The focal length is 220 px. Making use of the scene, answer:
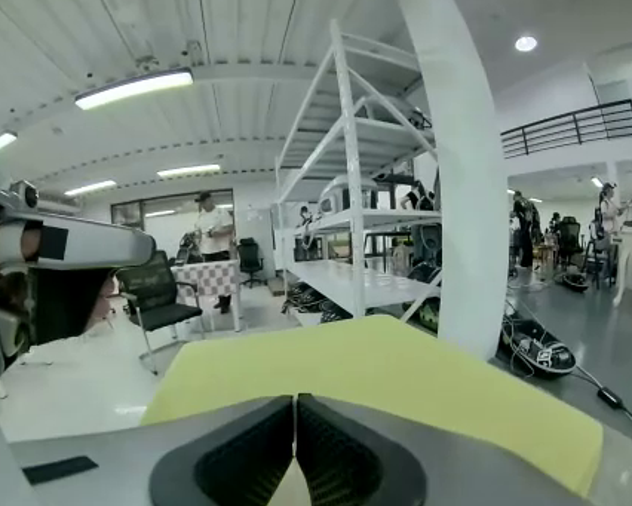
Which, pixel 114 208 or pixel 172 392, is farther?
pixel 114 208

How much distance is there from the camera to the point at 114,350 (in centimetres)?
168.5

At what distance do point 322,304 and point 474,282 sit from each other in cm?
143.9

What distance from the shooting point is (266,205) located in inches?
206.09

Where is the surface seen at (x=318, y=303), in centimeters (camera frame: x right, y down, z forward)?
(2.5, 48.8, 213.1)

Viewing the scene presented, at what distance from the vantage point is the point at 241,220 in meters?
5.13

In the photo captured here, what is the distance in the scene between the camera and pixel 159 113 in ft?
7.97

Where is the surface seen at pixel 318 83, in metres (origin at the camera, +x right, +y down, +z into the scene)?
(0.028, -0.977, 1.164)

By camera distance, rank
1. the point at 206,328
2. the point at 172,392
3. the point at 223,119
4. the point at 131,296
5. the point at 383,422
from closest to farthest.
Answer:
the point at 383,422 → the point at 172,392 → the point at 131,296 → the point at 206,328 → the point at 223,119

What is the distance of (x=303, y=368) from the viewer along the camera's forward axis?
41.8 cm

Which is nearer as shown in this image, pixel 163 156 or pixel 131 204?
pixel 163 156

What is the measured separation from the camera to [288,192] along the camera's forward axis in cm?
212.3

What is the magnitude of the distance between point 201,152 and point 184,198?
1675 millimetres

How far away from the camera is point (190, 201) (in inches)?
193.78

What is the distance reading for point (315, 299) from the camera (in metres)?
2.17

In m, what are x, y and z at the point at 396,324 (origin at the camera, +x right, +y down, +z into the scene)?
(0.237, 0.201, 0.612)

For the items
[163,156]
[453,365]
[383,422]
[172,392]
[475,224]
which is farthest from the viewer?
[163,156]

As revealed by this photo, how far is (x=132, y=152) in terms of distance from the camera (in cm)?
318.1

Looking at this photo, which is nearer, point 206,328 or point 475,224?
point 475,224

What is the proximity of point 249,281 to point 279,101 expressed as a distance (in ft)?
11.86

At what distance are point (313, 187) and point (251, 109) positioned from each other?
1847 millimetres

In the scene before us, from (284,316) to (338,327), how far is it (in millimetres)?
2169

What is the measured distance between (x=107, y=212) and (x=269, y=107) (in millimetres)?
4917
